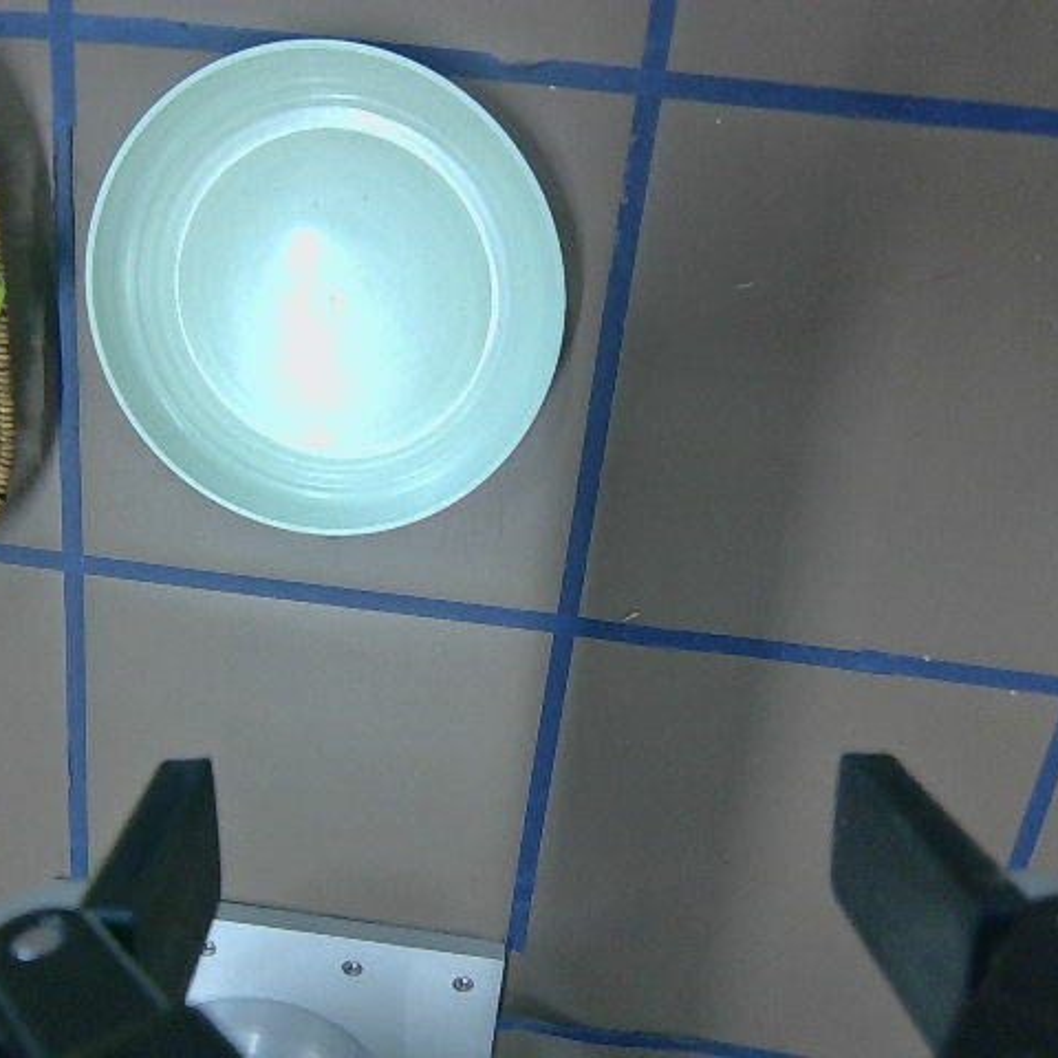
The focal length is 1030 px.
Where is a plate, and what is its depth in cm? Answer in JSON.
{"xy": [327, 265], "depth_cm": 43.0}
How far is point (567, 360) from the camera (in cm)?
44.1
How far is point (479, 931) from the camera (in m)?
0.548
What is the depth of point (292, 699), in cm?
51.0
